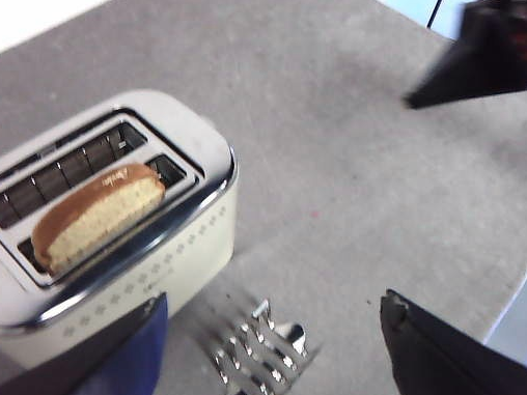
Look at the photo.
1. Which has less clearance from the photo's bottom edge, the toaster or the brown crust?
the toaster
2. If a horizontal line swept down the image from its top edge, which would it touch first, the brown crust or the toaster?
the brown crust
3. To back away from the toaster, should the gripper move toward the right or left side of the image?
right
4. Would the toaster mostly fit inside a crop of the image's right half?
no
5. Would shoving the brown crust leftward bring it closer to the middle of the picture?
no
